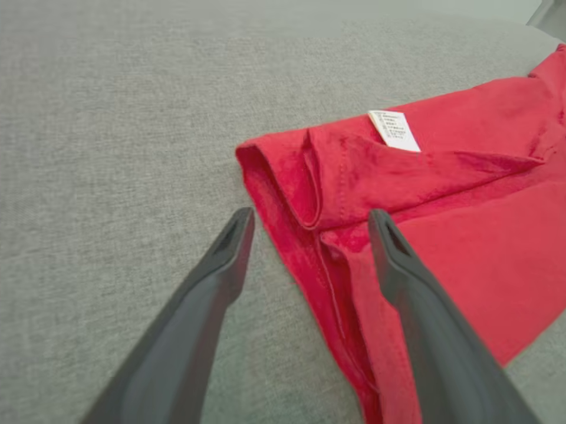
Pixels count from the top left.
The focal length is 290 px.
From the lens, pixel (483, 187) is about 17.7 centimetres away.
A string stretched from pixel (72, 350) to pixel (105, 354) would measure 1.1 centimetres.
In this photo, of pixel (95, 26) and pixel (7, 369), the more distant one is pixel (95, 26).
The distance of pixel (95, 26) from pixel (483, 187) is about 29.9 centimetres.
